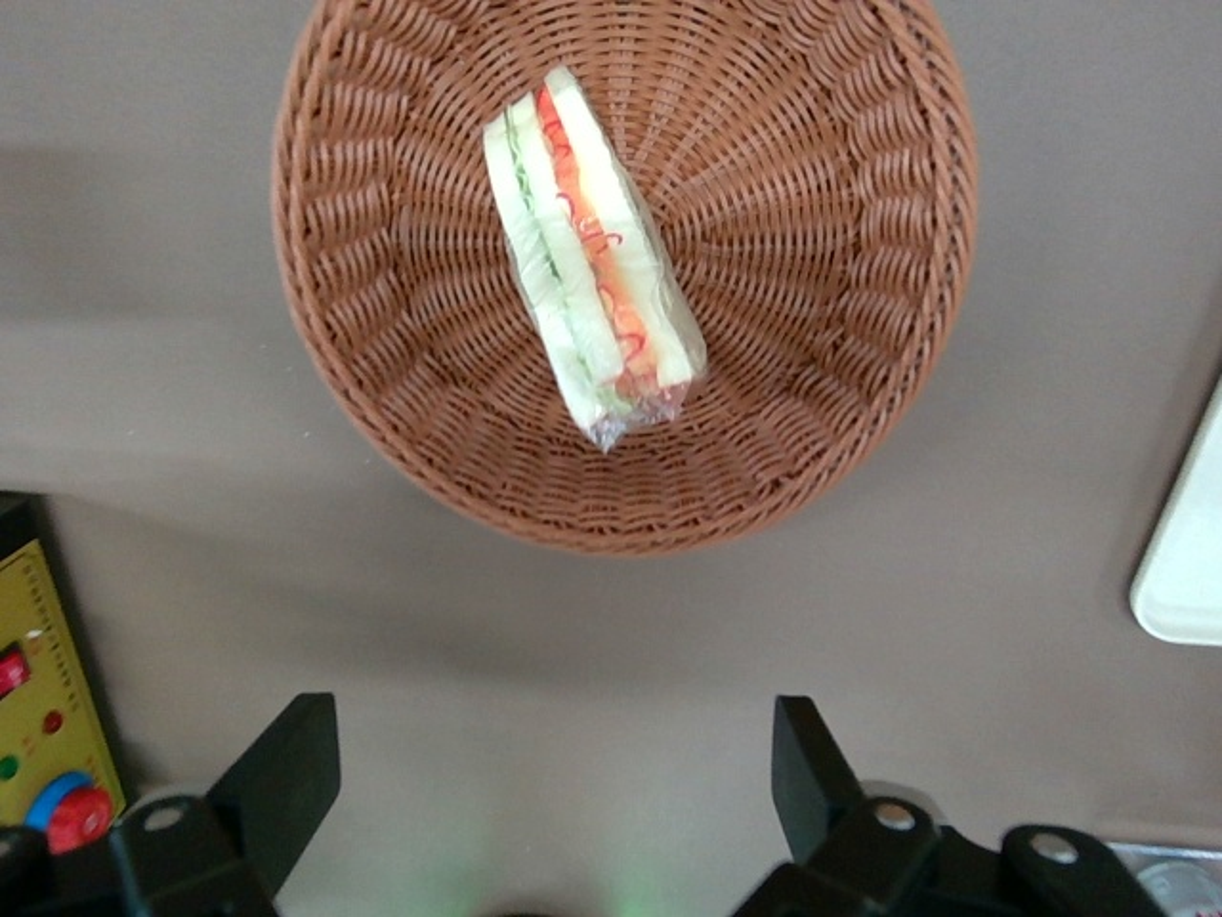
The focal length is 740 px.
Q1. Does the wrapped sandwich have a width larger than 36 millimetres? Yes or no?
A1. yes

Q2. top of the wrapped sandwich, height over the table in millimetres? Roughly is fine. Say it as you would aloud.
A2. one hundred twenty-nine millimetres

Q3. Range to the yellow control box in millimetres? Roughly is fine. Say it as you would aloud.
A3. four hundred sixty-seven millimetres

